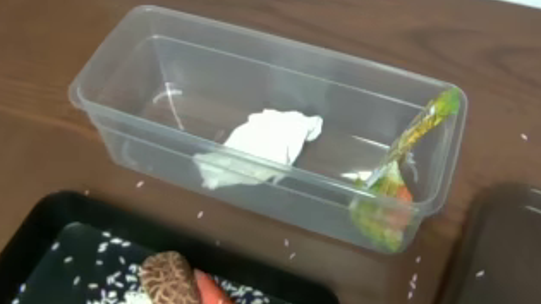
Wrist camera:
Now determine: the spot at pixel x=160, y=167 or the spot at pixel x=6, y=114, which is farther from the camera? Answer: the spot at pixel x=6, y=114
Say the depth of the spot at pixel x=138, y=284. No need to be exact. Answer: 463 mm
Would you say the spot at pixel x=19, y=18 is behind the spot at pixel x=234, y=59, depth-wise, from the camera's view? (Y/N) Answer: Y
Does the spot at pixel x=230, y=210 lie beyond 1000 mm of the camera? (Y/N) Answer: N
Compute the norm of the vector from the spot at pixel x=160, y=167 to the spot at pixel x=138, y=284. No need to be exact. Answer: 104 mm
Q: distance between the spot at pixel x=230, y=210 and the spot at pixel x=234, y=59? No need to be exact. Answer: 145 mm
Give the 3D distance separating the spot at pixel x=177, y=229 and the spot at pixel x=6, y=114. No need to be exact. Answer: 239 mm
